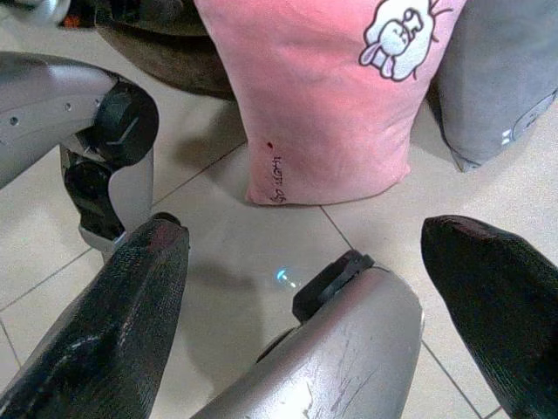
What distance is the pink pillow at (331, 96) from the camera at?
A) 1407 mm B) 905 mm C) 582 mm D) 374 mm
D
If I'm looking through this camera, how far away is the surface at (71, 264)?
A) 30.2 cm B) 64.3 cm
B
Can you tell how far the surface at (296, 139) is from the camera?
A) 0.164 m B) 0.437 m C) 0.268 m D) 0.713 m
B
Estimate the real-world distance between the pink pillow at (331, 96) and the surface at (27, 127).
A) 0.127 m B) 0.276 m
B
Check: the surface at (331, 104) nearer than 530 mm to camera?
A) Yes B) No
A
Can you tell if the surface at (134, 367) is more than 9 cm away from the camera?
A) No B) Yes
A
